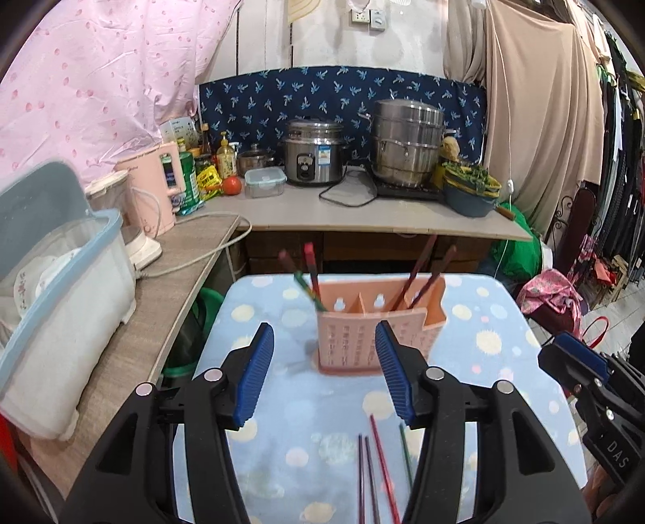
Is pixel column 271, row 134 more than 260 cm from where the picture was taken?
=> no
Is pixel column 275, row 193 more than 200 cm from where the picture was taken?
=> no
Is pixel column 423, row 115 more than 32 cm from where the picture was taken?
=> yes
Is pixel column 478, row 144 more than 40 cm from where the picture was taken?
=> yes
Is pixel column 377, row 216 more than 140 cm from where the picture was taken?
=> no
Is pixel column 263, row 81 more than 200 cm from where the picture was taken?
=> no
